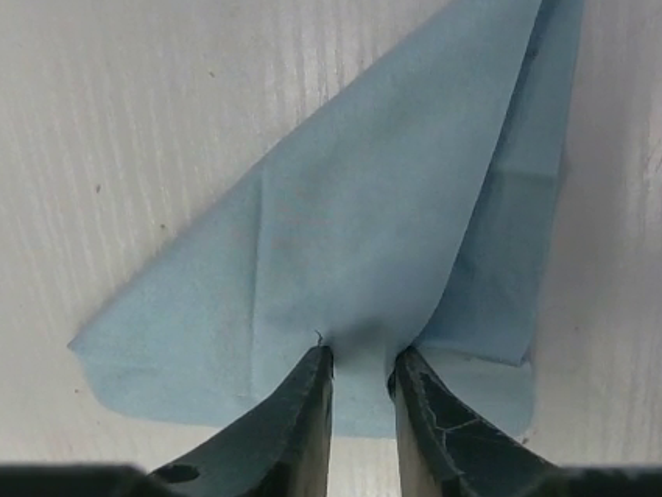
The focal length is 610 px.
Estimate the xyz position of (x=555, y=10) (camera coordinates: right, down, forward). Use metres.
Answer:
(0.042, -0.044, 0.113)

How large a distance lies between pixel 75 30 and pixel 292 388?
10.2cm

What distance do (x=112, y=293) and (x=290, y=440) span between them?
106 mm

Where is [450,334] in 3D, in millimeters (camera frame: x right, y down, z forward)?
(28, 20, 142)

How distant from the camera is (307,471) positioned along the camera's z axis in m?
0.075

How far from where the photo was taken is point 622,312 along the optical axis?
5.03 inches

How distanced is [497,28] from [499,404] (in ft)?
0.282

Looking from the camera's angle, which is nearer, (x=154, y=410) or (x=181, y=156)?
(x=181, y=156)

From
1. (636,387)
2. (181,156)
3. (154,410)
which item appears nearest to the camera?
(636,387)

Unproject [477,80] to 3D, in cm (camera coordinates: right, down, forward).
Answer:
(2.9, -3.3, 12.2)

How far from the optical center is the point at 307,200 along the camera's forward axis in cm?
14.3

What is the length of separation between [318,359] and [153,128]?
70 mm

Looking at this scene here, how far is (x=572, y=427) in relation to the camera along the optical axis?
14.1cm

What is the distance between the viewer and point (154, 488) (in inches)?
1.36

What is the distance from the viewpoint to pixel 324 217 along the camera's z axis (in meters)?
0.143

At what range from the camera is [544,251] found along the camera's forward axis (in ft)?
0.423

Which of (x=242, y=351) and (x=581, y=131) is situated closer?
(x=581, y=131)

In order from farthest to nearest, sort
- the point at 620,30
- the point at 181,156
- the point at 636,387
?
the point at 181,156 > the point at 636,387 > the point at 620,30

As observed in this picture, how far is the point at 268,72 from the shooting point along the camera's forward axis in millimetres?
138

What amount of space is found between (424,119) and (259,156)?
40 millimetres

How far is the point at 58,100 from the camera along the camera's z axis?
15.9 centimetres
